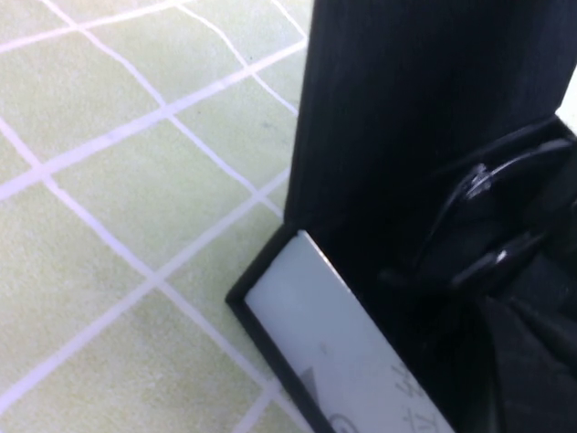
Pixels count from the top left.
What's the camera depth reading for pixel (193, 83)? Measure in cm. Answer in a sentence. That's 19 centimeters.
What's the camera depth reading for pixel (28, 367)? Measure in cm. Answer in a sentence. That's 11 centimeters.
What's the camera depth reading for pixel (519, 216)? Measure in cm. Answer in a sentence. That's 15 centimeters.
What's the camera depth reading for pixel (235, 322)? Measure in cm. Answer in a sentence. That's 14 centimeters.
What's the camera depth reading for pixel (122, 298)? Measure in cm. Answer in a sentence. That's 13 centimeters.
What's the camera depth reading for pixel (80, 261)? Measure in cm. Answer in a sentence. That's 13 centimeters.
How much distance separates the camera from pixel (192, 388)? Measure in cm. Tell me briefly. Roughly 12 centimeters.
